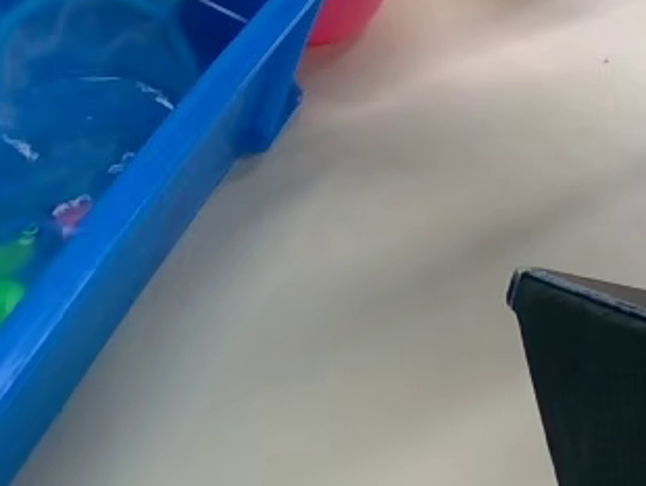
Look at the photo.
point [567, 257] z-depth	0.33 m
farther target (point [526, 138], point [96, 270])	point [526, 138]
farthest of point [563, 147] and point [609, 382]	point [563, 147]
d(point [567, 257], point [96, 270])	0.22 m
